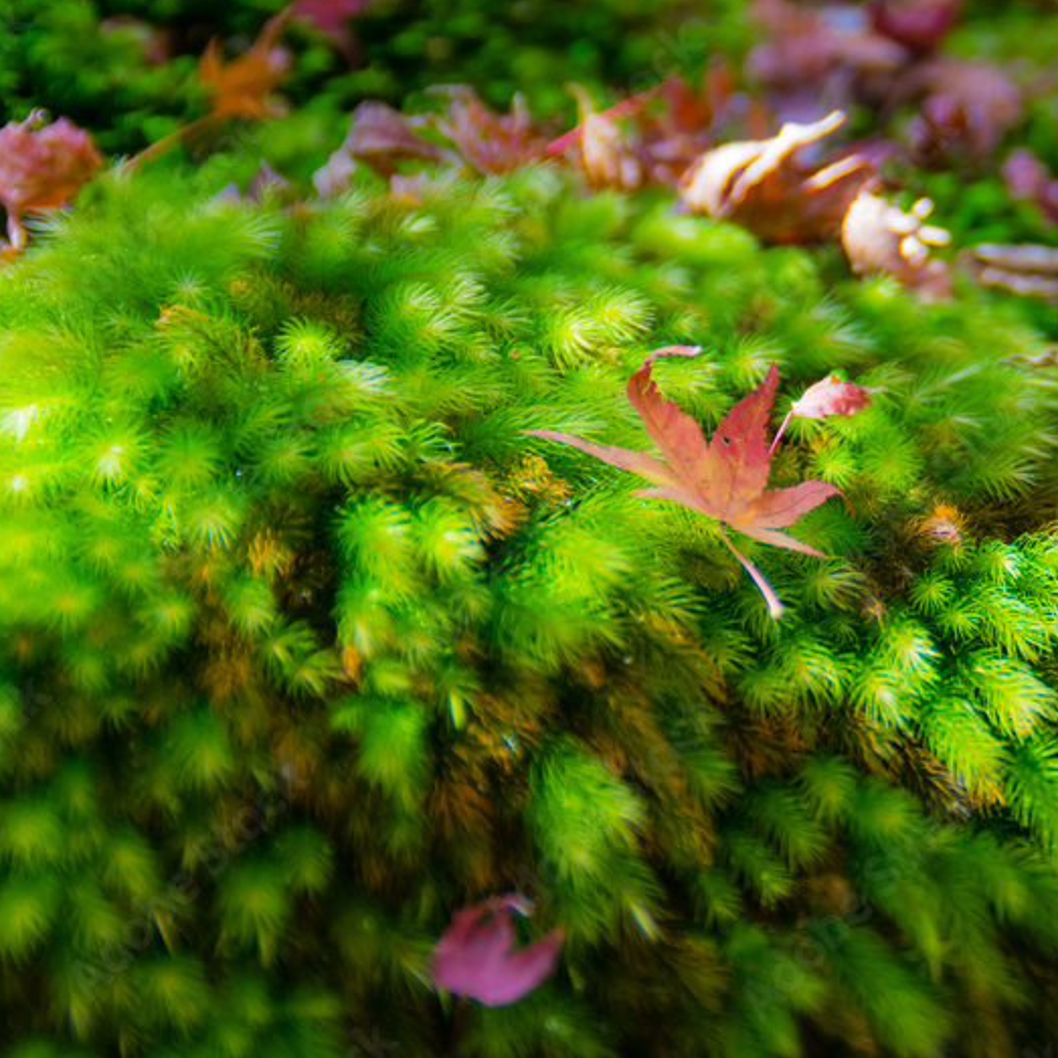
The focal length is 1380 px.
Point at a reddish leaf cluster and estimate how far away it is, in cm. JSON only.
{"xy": [725, 458], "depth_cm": 21.0}
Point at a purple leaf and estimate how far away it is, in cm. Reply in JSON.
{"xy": [492, 953], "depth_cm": 19.1}
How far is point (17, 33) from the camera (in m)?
0.304
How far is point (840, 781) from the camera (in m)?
0.208
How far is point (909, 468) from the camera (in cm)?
23.5
